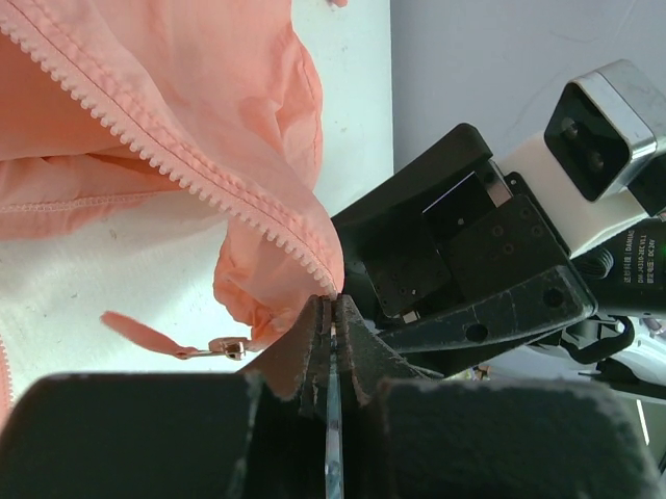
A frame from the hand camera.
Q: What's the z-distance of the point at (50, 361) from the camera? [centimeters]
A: 22.0 centimetres
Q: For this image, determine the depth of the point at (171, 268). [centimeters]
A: 29.1 centimetres
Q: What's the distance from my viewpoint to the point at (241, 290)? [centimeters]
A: 17.8 centimetres
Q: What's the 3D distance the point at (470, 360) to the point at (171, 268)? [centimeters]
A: 20.9 centimetres
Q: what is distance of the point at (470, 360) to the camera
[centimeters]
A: 19.4 centimetres
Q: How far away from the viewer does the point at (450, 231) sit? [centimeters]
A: 20.1 centimetres
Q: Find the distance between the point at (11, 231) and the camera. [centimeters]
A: 19.4 centimetres
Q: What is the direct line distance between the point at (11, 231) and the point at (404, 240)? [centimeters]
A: 19.2 centimetres
